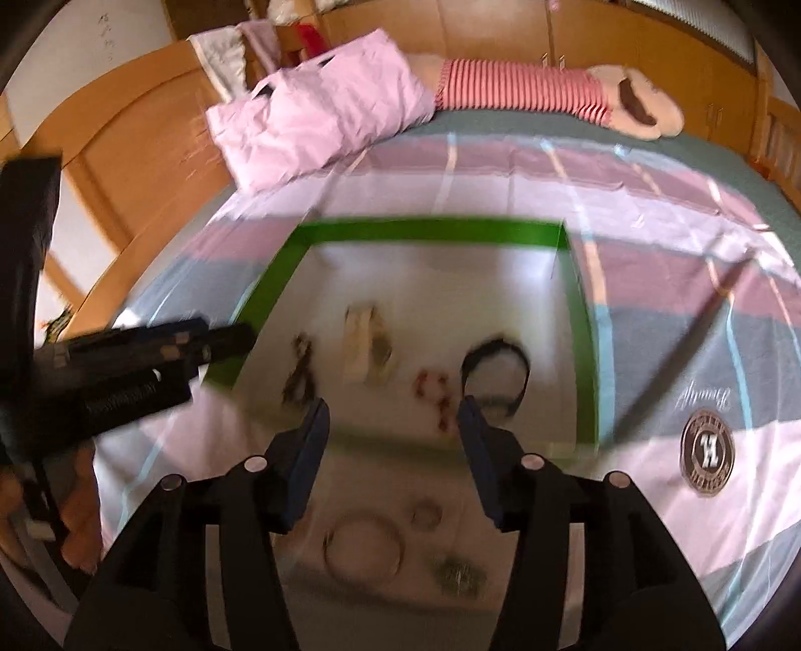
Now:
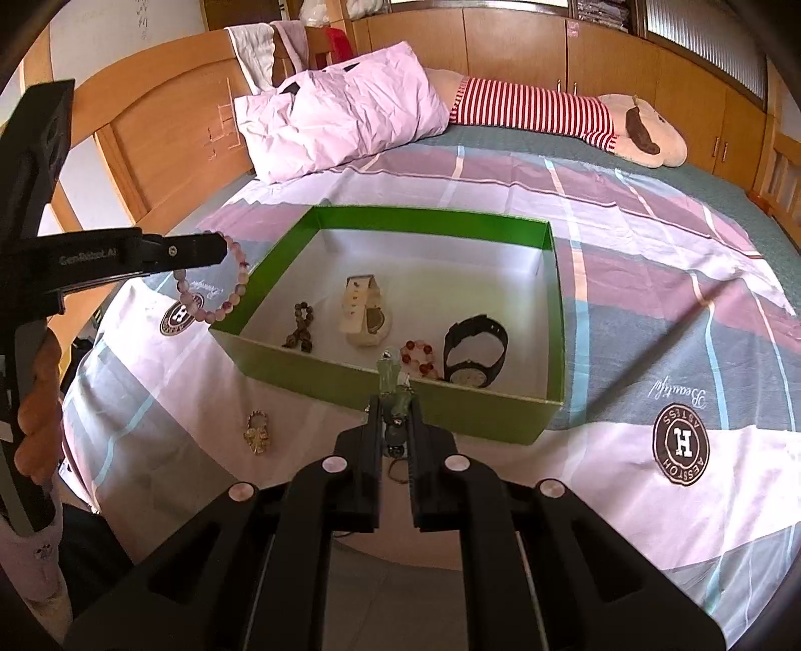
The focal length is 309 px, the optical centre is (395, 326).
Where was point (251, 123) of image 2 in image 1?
[226, 134]
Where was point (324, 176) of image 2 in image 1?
[309, 181]
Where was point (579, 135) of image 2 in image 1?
[572, 112]
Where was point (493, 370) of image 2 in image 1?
[516, 399]
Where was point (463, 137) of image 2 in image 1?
[452, 123]
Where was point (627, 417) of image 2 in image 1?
[655, 432]
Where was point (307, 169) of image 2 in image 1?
[290, 175]
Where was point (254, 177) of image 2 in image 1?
[236, 189]
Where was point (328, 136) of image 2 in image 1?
[309, 138]
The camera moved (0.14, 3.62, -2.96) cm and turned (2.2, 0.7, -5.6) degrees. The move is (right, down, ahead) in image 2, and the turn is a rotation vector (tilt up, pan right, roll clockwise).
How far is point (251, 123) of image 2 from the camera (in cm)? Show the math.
In image 1: (226, 134)
Lens distortion: too large to triangulate
Estimated depth: about 57.7 cm
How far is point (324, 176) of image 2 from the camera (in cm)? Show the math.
In image 1: (309, 181)
Lens distortion: too large to triangulate
Estimated depth: about 61.4 cm
